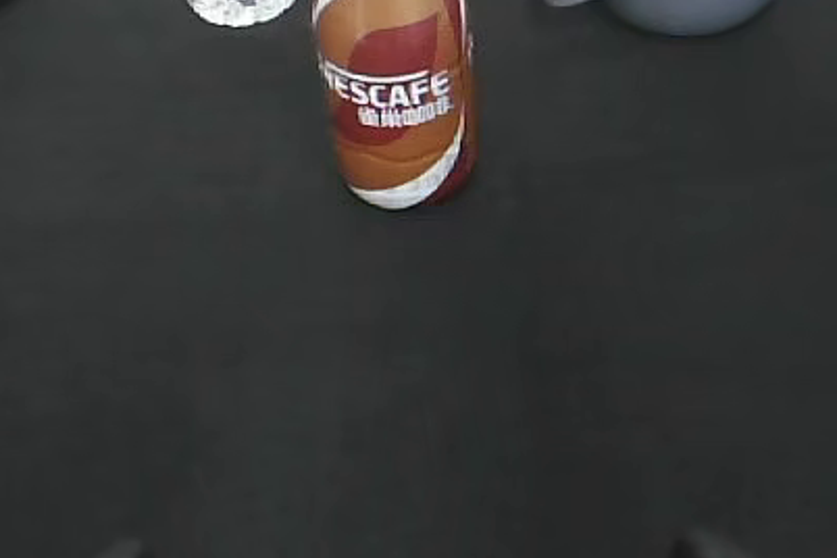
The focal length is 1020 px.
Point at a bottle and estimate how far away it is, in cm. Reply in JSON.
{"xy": [390, 3], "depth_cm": 30.2}
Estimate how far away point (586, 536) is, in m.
0.28
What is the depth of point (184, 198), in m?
0.39
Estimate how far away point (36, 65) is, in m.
0.46
